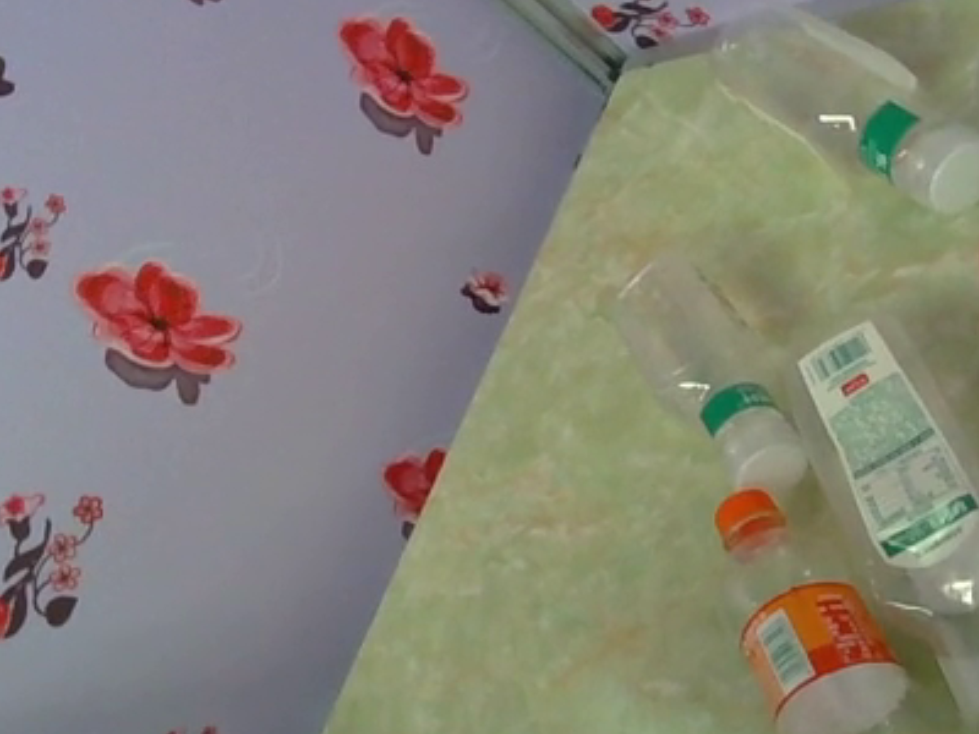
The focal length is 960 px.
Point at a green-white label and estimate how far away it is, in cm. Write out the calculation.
Location: (889, 123)
Edges: (868, 167), (900, 107)
Span in the image = sqrt((900 - 868)^2 + (167 - 107)^2) = 68 px
Real span ≈ 3.2 cm
Distance = focal length * real span / span in the image = 960 * 3.2 / 68 = 45.2 cm
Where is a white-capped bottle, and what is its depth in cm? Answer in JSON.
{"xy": [823, 84], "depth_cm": 52.8}
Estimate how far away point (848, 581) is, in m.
0.430
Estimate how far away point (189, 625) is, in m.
0.725
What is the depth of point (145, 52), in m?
0.652
